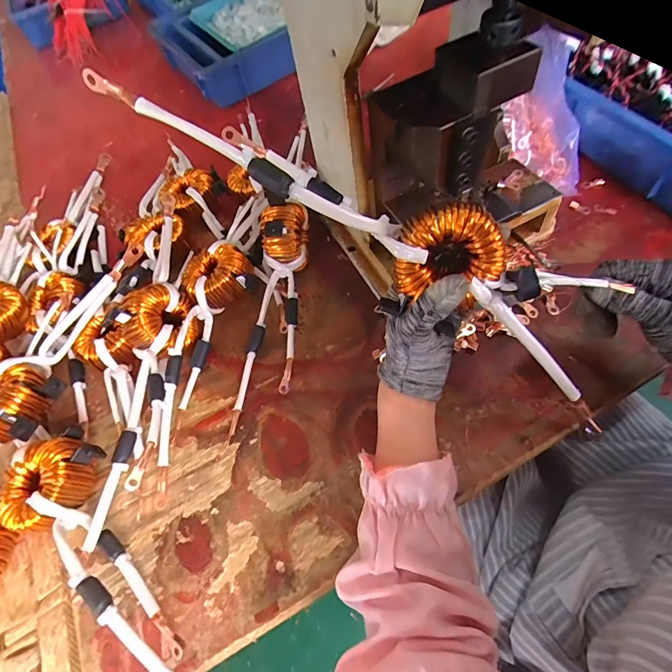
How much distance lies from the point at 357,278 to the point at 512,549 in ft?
1.09

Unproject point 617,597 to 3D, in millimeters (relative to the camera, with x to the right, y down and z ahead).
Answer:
(233, 216, 320)

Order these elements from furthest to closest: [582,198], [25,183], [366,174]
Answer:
[25,183], [582,198], [366,174]

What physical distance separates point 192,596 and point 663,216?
60.1cm

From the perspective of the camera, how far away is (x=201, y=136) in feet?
0.79

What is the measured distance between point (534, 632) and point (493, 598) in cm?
4.6

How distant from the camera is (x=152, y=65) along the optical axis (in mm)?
822

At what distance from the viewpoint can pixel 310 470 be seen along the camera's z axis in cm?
36.6

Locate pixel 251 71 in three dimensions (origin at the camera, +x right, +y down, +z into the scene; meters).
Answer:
(-0.145, -0.453, 0.663)

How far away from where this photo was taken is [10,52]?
98.0cm

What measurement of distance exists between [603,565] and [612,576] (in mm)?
11

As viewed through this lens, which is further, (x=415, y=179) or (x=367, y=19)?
(x=415, y=179)

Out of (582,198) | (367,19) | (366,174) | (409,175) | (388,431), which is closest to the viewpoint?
(367,19)

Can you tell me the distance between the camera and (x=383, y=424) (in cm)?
31.0

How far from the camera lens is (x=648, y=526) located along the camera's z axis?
358 millimetres

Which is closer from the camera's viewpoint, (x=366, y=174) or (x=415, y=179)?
(x=415, y=179)

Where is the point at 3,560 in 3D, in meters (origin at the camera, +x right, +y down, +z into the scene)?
(-0.295, 0.198, 0.342)

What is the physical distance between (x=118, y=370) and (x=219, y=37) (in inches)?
25.92

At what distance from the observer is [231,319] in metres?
0.47

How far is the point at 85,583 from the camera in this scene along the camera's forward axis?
0.30 meters

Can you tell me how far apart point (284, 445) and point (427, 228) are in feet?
0.80

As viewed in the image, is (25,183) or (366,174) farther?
(25,183)

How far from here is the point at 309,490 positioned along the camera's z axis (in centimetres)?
35.6
